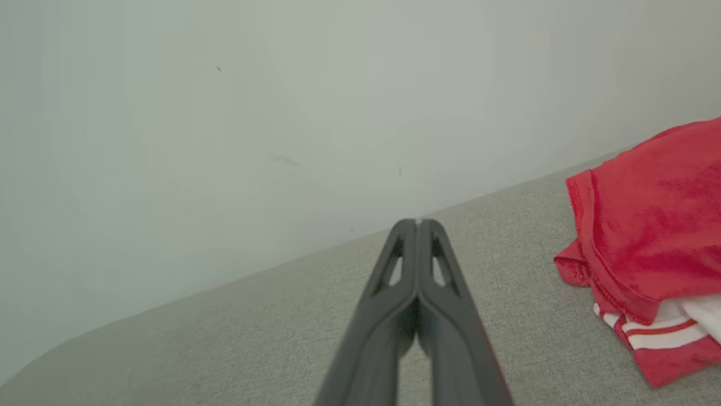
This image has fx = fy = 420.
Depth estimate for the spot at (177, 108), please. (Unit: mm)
About 426 mm from the camera.
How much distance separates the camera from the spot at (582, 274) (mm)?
Approximately 243 mm.
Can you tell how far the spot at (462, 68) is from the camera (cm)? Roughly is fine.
Around 40 cm.
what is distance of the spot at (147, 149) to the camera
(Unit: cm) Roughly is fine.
Estimated at 46 cm.
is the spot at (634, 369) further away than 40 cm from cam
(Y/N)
N
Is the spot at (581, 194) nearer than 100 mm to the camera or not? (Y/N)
N
